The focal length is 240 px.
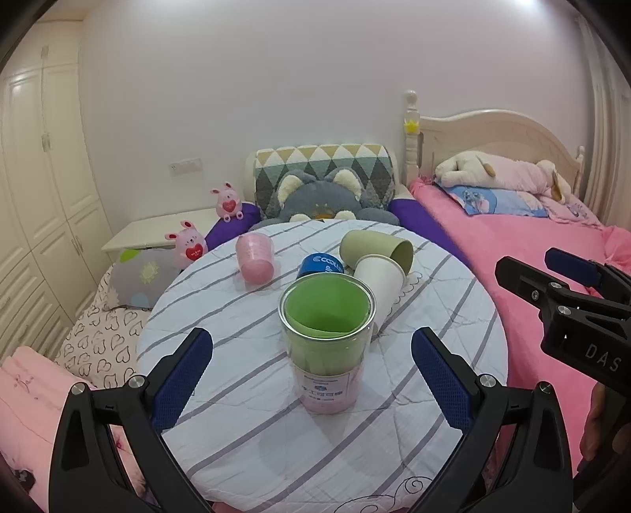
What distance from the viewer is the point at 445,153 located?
109.7 cm

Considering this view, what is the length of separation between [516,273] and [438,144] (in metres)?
1.296

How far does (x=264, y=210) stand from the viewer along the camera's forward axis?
44.19 inches

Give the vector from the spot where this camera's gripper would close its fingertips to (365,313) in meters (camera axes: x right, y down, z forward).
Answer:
(0.040, 0.003, 0.036)

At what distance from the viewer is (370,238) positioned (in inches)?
13.96

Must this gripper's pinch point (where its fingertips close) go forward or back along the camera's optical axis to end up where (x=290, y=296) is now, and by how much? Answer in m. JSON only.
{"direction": "forward", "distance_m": 0.043}

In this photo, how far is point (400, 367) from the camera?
24.1cm

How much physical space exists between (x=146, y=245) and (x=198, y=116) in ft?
2.562

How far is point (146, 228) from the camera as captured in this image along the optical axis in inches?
51.87

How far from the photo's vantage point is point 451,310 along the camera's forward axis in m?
0.299

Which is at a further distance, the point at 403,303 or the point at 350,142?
the point at 350,142

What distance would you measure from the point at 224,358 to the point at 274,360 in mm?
63

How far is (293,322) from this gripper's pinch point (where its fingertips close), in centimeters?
2.6

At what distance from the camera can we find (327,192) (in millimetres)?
976

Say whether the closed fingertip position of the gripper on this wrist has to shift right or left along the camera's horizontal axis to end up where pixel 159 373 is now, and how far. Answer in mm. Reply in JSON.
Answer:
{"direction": "left", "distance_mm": 54}

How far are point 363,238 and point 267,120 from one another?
106.6 centimetres

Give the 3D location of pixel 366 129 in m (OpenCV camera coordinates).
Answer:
(0.292, -0.673, 1.108)

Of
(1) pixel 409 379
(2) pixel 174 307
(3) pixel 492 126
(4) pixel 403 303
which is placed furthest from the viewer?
(3) pixel 492 126

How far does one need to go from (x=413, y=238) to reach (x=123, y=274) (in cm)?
126.8

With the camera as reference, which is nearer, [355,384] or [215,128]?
[355,384]

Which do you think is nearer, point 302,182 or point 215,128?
point 302,182

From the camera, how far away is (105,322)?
2.844ft

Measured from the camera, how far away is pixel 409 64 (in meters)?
0.860

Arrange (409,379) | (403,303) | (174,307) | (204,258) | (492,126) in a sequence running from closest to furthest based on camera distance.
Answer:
(409,379) → (403,303) → (174,307) → (204,258) → (492,126)

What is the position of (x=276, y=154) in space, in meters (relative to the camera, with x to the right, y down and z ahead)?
(-0.164, -0.515, 1.111)

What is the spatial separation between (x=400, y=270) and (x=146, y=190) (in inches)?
66.66

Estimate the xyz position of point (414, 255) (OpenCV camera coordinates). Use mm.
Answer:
(193, -7, 421)
